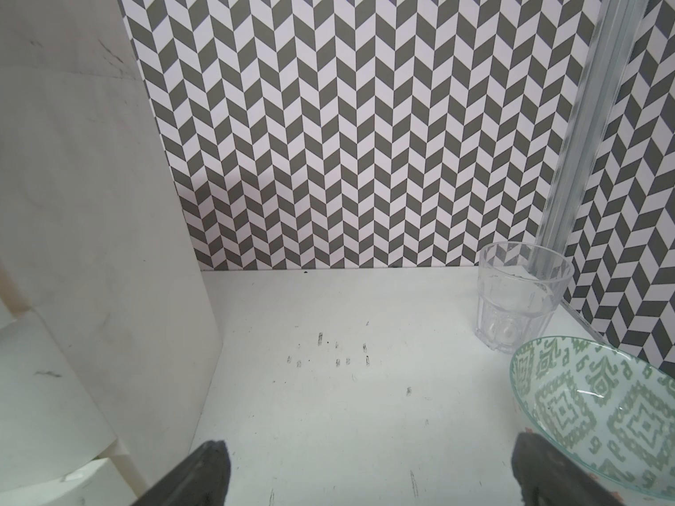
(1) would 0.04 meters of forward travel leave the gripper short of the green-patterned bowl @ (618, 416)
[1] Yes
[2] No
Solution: 1
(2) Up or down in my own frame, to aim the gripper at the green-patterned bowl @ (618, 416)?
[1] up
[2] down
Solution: 2
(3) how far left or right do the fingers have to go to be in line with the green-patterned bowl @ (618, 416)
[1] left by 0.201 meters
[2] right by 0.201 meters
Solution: 2
